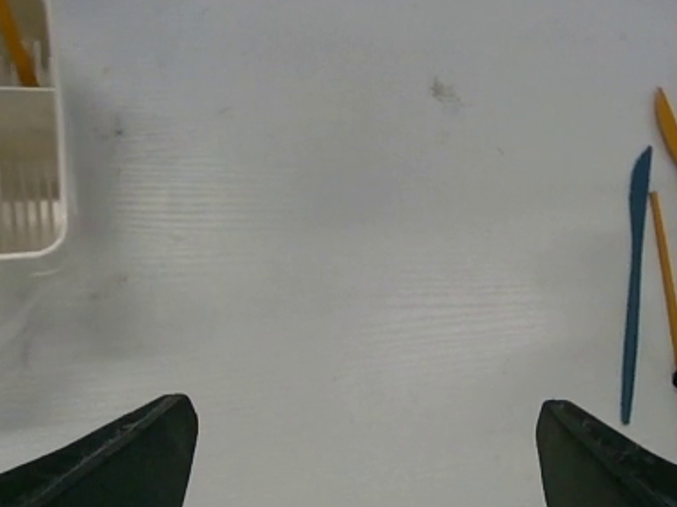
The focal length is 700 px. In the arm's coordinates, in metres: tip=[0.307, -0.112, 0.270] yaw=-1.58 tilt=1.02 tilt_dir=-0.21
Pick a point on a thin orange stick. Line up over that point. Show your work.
Thin orange stick: pixel (661, 249)
Spot straight below the gripper: (246, 407)
Offset right in the image ≈ 0.269 m
Offset up in the image ≈ 0.106 m
Image right, in the arm's axes = (cos(yaw), sin(yaw)) = (cos(-1.58), sin(-1.58)) = (-0.009, -1.000)
Image up, in the arm's axes = (-sin(yaw), cos(yaw)) = (1.000, -0.009)
Move = offset right × image right + offset up × image up = 0.269 × (-0.009, -1.000) + 0.106 × (1.000, -0.009) = (0.104, -0.270) m
Target = tip + move = (0.307, -0.112) + (0.104, -0.270) = (0.411, -0.382) m
Length of the move = √(0.104² + (-0.270)²) = 0.289 m
Already lined up (within 0.02 m)? 0.289 ≥ 0.02, so no
